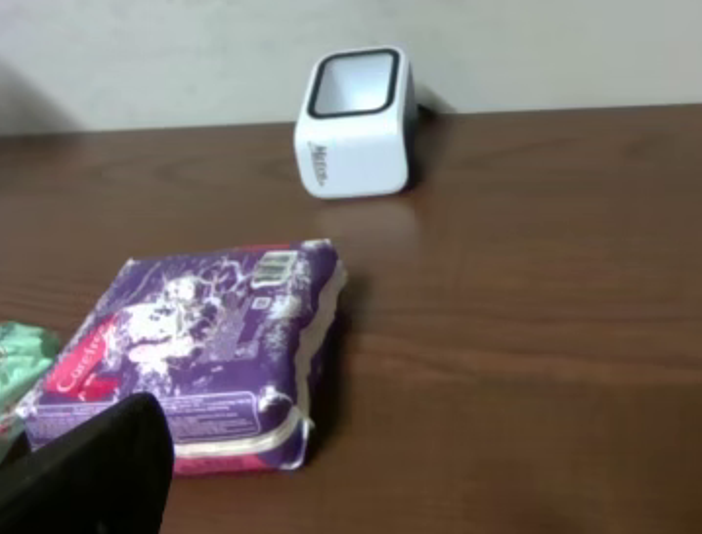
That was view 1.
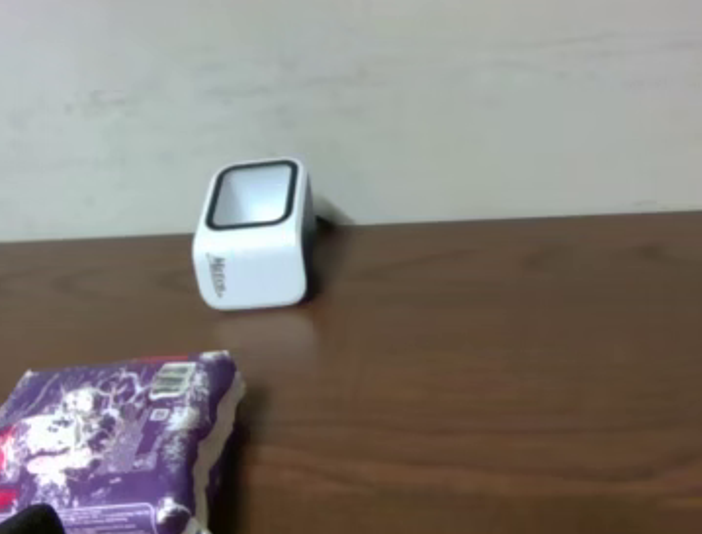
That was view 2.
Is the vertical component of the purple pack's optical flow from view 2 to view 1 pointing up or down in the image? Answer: up
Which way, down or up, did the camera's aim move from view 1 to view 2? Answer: up
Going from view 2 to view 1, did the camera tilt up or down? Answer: down
